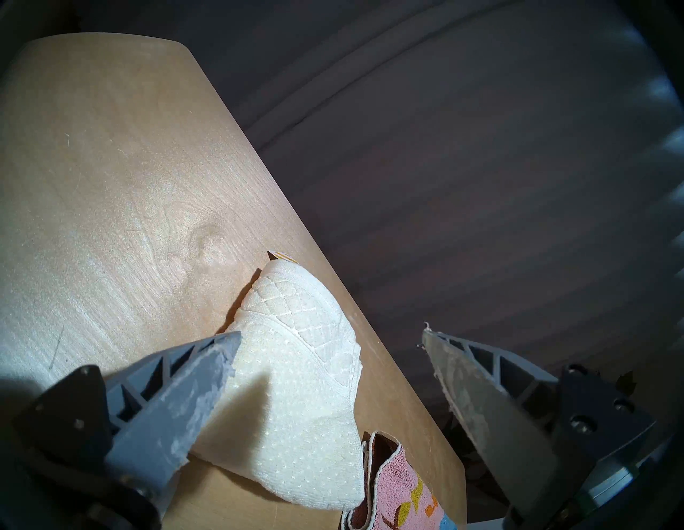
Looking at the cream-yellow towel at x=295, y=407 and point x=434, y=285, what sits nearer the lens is the cream-yellow towel at x=295, y=407.
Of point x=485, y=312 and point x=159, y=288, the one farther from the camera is point x=485, y=312.
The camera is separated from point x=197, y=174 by 25.6 centimeters.
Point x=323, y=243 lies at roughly 102.2 centimeters from the camera.
